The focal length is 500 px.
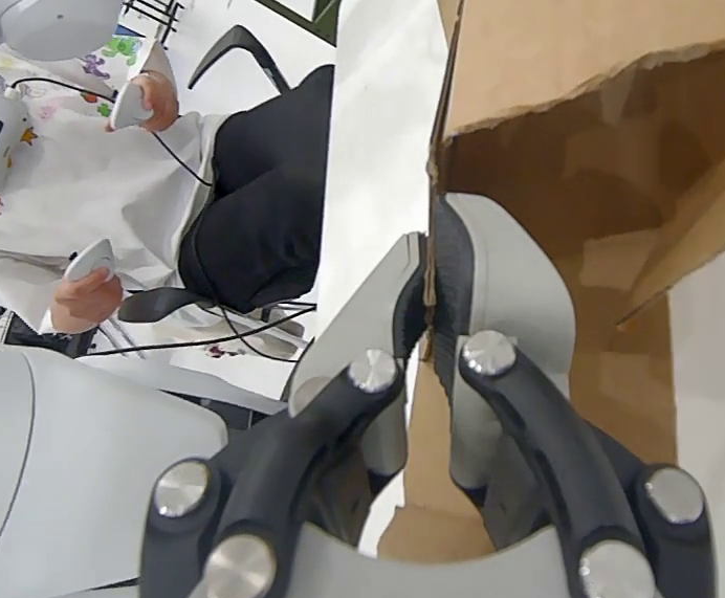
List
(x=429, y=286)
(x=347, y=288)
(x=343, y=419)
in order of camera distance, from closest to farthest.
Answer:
(x=343, y=419) < (x=429, y=286) < (x=347, y=288)

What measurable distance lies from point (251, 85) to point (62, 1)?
2134 millimetres

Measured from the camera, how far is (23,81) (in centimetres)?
77.1

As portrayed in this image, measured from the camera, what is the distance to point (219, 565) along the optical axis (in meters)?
0.064

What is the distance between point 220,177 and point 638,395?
2.724 ft

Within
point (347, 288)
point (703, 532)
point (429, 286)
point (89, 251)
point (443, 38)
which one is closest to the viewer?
point (703, 532)

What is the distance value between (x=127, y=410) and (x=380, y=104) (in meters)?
0.348

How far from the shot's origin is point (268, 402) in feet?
2.431

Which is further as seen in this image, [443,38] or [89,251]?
[89,251]

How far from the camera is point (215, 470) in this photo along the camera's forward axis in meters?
0.079

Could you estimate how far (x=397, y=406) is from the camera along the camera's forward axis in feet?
0.281

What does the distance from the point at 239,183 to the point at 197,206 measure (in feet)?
0.260

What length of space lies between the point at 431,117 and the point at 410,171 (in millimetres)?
40

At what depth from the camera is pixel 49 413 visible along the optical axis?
1.461 ft

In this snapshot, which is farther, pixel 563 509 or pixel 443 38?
pixel 443 38

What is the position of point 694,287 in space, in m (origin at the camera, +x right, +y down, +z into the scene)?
(0.117, -0.003, 0.161)

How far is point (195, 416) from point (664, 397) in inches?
18.60

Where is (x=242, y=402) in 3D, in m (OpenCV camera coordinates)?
(-0.146, 0.122, 0.674)

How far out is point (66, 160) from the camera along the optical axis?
2.639 feet

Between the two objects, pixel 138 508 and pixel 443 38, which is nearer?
pixel 443 38

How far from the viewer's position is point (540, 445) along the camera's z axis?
70 millimetres

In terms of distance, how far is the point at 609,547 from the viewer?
0.057 metres

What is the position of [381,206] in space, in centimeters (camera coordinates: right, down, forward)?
(1.4, -7.2, 37.5)
